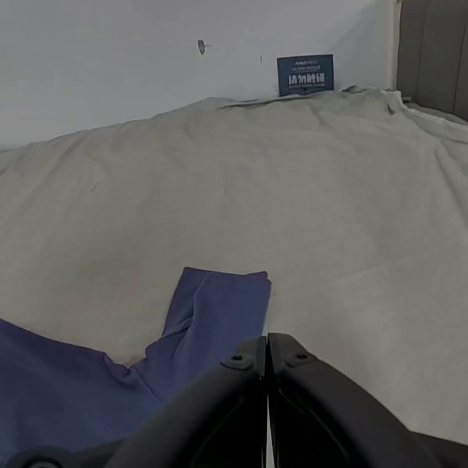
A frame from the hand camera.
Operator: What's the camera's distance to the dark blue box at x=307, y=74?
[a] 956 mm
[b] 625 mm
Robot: a
